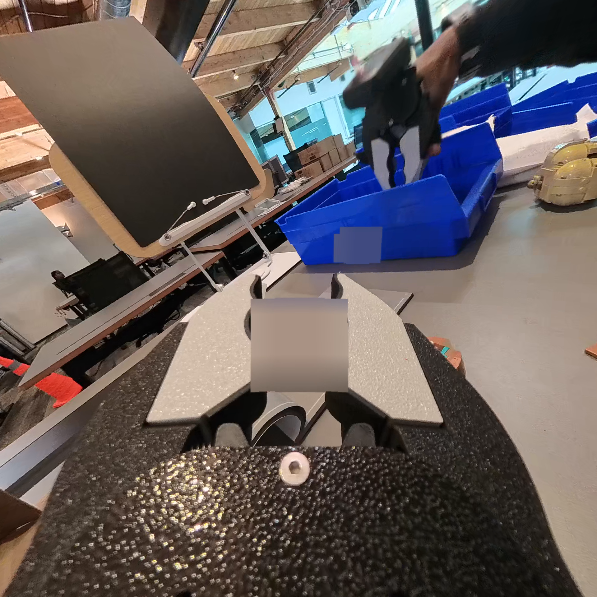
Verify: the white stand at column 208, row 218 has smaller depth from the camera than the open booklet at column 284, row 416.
no
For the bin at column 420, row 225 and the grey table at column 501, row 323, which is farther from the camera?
the bin
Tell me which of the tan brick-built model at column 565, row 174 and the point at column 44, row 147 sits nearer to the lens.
the tan brick-built model at column 565, row 174
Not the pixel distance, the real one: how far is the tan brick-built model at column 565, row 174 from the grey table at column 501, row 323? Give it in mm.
208 mm
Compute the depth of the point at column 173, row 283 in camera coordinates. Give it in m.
1.531 m
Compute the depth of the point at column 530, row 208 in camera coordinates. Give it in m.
0.320 m
